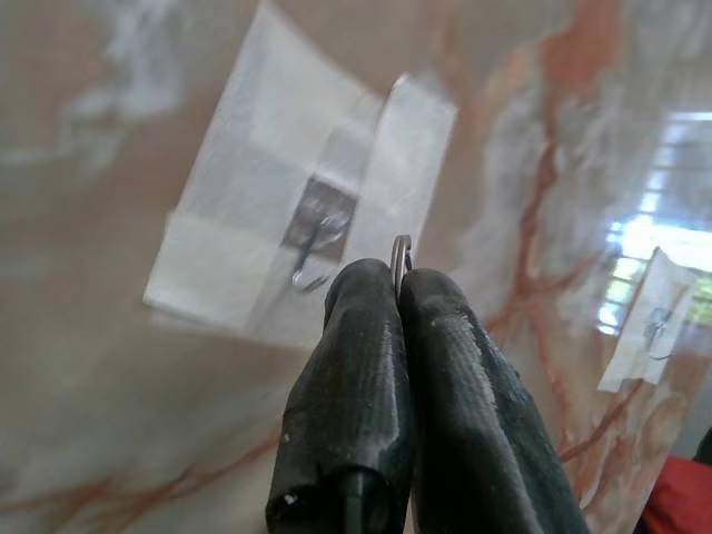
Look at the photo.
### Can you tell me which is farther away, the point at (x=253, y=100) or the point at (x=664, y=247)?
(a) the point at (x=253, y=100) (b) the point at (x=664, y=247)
b

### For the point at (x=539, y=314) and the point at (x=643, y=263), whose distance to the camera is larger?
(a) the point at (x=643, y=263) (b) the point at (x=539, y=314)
a

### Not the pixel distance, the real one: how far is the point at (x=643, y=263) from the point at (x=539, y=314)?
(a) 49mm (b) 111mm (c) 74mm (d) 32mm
b

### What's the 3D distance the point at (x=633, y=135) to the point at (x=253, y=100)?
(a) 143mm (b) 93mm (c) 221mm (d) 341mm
c

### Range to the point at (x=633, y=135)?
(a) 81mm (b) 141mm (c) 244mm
c

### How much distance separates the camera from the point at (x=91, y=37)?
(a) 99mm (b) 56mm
a

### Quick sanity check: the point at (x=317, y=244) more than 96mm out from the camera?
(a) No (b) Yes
b

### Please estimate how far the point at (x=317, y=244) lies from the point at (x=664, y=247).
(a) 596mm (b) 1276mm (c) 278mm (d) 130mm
c

